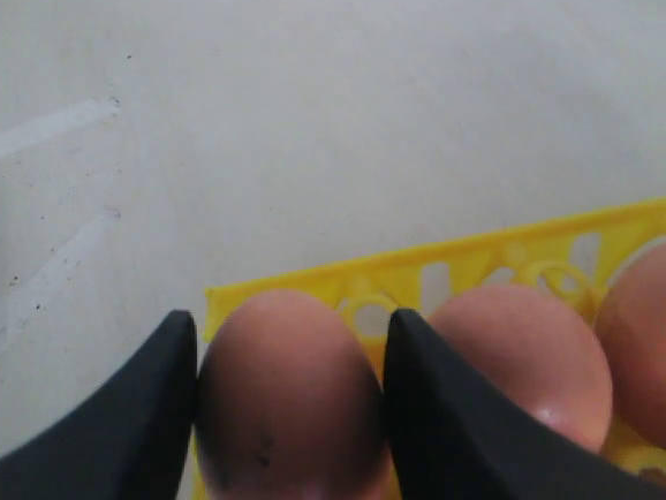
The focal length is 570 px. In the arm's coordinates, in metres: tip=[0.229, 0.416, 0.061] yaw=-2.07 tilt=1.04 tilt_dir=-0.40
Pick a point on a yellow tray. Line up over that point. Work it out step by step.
Yellow tray: pixel (309, 281)
Going straight down, the gripper lands at: (293, 350)
Offset right in the image ≈ -0.004 m
Offset up in the image ≈ 0.056 m
Image right, in the arm's axes = (cos(yaw), sin(yaw)) = (cos(-2.07), sin(-2.07)) = (-0.479, -0.878)
Image up, in the arm's axes = (-sin(yaw), cos(yaw)) = (0.878, -0.479)
Move = offset right × image right + offset up × image up = -0.004 × (-0.479, -0.878) + 0.056 × (0.878, -0.479) = (0.051, -0.023) m
Target = tip + move = (0.229, 0.416) + (0.051, -0.023) = (0.280, 0.393) m
Length of the move = √(0.051² + (-0.023)²) = 0.056 m
Lined up before moving (within 0.02 m)? 0.056 ≥ 0.02, so no
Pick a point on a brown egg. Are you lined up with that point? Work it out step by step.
Brown egg: pixel (287, 389)
Going straight down, the gripper lands at: (293, 350)
Offset right in the image ≈ 0.001 m
Offset up in the image ≈ -0.015 m
Image right, in the arm's axes = (cos(yaw), sin(yaw)) = (cos(-2.07), sin(-2.07)) = (-0.479, -0.878)
Image up, in the arm's axes = (-sin(yaw), cos(yaw)) = (0.878, -0.479)
Move = offset right × image right + offset up × image up = 0.001 × (-0.479, -0.878) + (-0.015) × (0.878, -0.479) = (-0.014, 0.006) m
Target = tip + move = (0.229, 0.416) + (-0.014, 0.006) = (0.215, 0.422) m
Length of the move = √((-0.014)² + 0.006²) = 0.015 m
Lined up (within 0.02 m)? 0.015 < 0.02, so yes
